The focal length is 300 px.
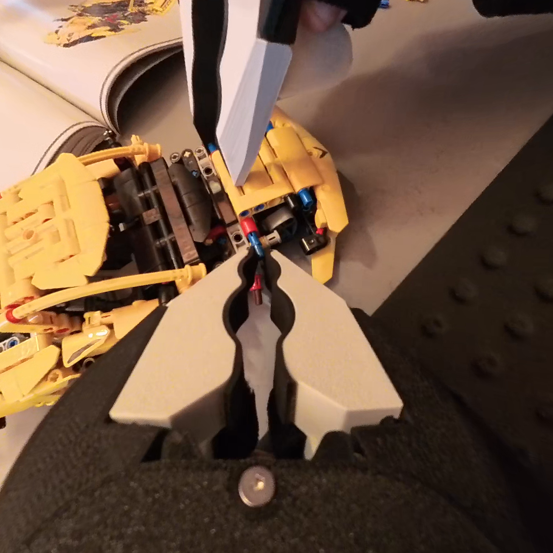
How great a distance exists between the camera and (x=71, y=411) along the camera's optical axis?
0.207 feet

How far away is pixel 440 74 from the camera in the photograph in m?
0.205

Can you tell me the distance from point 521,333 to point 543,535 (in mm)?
69

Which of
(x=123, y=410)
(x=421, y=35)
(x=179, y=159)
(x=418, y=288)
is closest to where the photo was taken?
(x=123, y=410)

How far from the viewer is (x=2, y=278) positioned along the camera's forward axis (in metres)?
0.126

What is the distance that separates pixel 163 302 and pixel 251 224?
5.6 cm

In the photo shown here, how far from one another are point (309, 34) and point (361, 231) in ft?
0.324

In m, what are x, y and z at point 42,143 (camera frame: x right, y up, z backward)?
(-0.162, 0.092, -0.203)

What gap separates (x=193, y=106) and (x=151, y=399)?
14.5cm

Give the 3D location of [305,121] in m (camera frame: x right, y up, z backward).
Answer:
(0.019, 0.107, -0.210)

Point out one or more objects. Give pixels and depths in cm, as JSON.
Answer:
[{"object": "nose", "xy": [297, 159], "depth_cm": 16.0}, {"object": "open instruction booklet", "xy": [0, 115], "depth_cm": 22.1}, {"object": "yellow lego car model", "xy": [59, 225], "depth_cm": 12.8}, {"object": "dark studded mat", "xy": [510, 264], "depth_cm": 14.2}]

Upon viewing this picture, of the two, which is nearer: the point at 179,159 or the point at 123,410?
the point at 123,410

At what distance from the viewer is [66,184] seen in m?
0.135

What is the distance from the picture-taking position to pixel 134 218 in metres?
0.155

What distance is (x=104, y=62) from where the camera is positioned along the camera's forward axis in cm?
20.9

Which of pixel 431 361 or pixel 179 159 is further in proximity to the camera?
pixel 179 159

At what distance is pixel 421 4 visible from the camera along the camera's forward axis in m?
0.226

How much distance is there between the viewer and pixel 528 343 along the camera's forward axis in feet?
0.423
